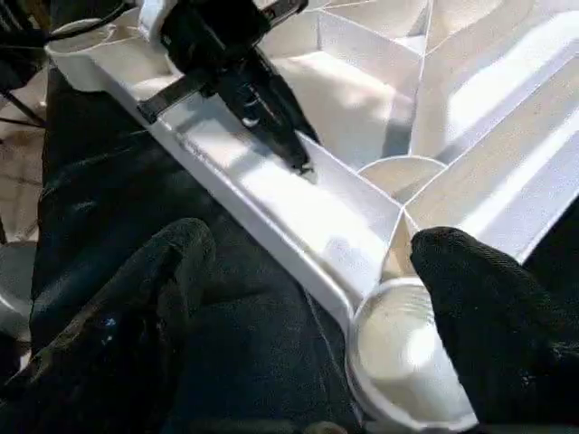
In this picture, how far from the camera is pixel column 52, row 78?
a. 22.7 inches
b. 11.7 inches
b
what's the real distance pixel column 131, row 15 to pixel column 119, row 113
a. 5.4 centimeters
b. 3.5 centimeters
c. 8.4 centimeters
c
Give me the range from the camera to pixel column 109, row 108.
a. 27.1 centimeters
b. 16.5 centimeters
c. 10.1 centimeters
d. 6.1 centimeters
a
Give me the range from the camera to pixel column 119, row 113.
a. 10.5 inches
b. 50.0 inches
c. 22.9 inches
a
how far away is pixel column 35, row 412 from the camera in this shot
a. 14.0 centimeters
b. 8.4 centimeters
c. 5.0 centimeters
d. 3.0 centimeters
c
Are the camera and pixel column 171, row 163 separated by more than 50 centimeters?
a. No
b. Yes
a
